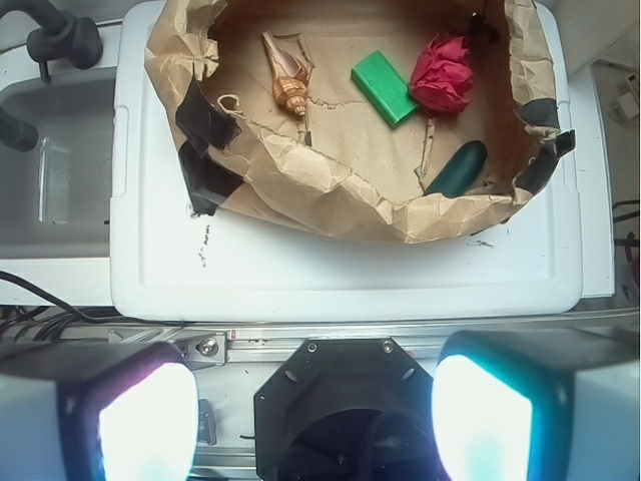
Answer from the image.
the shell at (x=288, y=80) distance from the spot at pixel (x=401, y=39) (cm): 11
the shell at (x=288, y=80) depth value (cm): 27
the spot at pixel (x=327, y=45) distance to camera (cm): 29
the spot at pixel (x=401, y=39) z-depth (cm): 29
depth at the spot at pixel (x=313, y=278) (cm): 28
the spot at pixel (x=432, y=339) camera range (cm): 28
